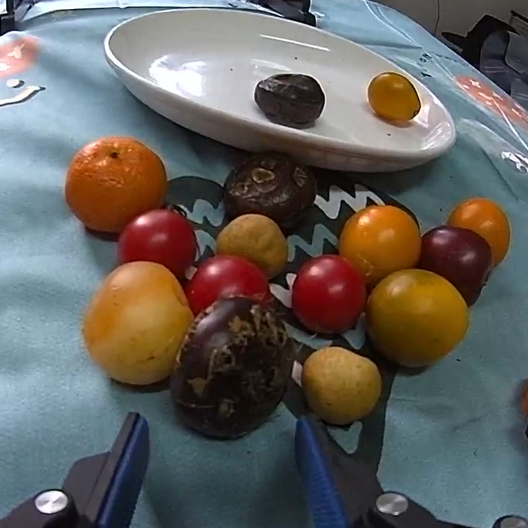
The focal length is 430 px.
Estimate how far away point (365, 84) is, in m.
0.32
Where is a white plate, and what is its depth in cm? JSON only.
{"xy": [194, 66], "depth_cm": 28.6}
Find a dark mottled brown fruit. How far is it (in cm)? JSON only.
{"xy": [233, 366], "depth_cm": 11.5}
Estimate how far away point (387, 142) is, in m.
0.26
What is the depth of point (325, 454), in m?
0.10
